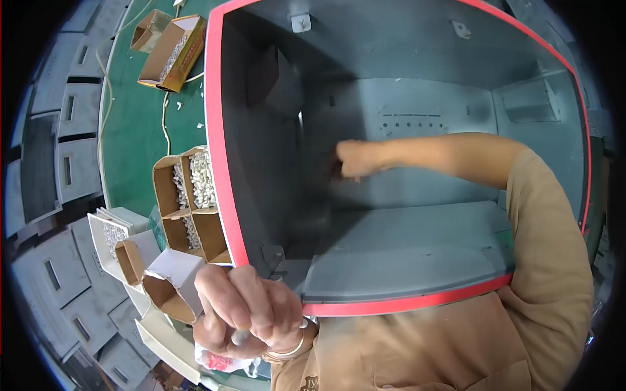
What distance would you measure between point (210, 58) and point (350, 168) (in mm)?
222

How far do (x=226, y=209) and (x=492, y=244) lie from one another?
0.320 m

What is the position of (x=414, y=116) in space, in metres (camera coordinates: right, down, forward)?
(0.219, -0.198, 0.368)

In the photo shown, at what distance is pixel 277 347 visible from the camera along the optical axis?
139 mm

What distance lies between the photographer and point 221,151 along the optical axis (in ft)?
0.446

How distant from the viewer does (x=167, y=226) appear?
0.419 meters

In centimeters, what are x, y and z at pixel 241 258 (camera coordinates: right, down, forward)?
(-6.1, 4.4, 15.9)

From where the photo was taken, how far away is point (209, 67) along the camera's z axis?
118 mm

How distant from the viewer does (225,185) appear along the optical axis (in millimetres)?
143

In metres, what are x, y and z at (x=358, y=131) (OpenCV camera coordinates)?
(0.094, -0.161, 0.400)

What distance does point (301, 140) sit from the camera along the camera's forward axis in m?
0.426

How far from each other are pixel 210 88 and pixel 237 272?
5.43 inches

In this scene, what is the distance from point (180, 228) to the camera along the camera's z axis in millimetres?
451

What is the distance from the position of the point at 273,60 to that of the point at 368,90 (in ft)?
0.859

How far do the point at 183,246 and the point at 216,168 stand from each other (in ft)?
1.498

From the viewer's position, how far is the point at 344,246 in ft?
0.911

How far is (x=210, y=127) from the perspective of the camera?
132mm
